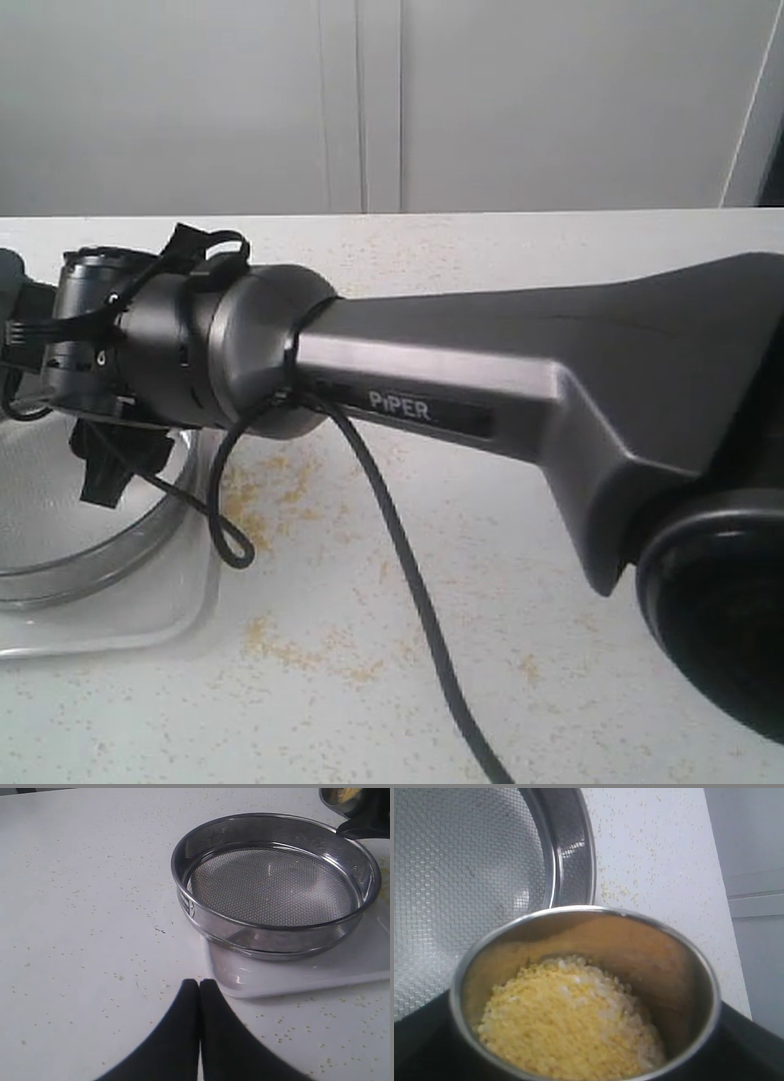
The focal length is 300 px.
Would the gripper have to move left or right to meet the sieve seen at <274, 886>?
right
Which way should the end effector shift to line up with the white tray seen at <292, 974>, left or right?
right
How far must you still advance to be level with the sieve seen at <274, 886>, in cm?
24.1 cm
